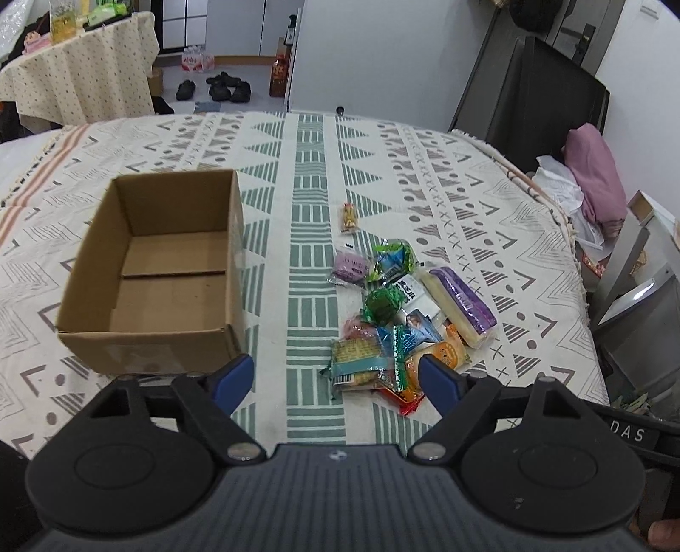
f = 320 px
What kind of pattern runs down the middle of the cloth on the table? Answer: A band of green stripes and triangles runs down the middle of the cloth.
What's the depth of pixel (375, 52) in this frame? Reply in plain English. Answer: Seen from the camera, pixel (375, 52) lies at a depth of 48.4 inches.
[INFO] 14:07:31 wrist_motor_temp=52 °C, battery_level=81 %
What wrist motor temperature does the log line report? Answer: The log line reports a wrist motor temperature of 52 °C.
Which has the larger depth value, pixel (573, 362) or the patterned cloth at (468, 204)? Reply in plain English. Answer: Between pixel (573, 362) and the patterned cloth at (468, 204), the one lying at greater depth is the patterned cloth at (468, 204).
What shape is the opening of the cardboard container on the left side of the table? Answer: Rectangular
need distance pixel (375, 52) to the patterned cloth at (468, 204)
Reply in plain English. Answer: The real-world distance between pixel (375, 52) and the patterned cloth at (468, 204) is approximately 48.0 inches.
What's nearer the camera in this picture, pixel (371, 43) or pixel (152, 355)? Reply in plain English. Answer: Looking at pixel (371, 43) and pixel (152, 355), what sits nearer the lens is pixel (152, 355).
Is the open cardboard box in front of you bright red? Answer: Brown
